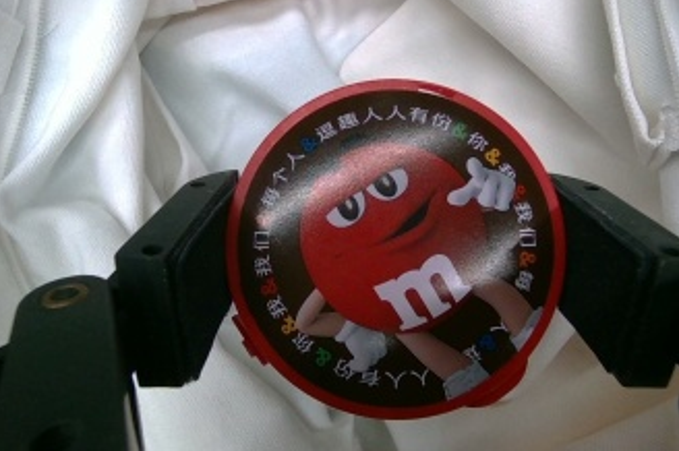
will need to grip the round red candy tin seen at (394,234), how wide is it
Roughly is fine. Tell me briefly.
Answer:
Around 0.06 m, I'd say.
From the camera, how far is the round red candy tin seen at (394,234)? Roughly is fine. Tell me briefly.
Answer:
Around 0.08 m.
